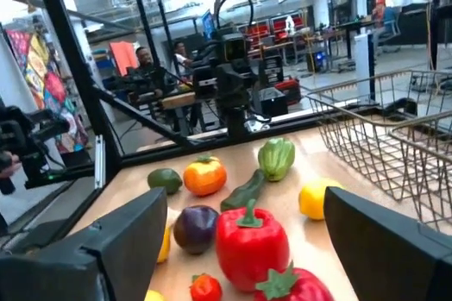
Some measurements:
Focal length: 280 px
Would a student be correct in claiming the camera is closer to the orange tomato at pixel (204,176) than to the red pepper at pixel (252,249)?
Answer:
no
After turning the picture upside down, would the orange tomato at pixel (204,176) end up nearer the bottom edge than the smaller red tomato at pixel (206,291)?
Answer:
yes
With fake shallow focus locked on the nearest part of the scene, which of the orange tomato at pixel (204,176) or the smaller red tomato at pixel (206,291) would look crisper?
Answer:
the smaller red tomato
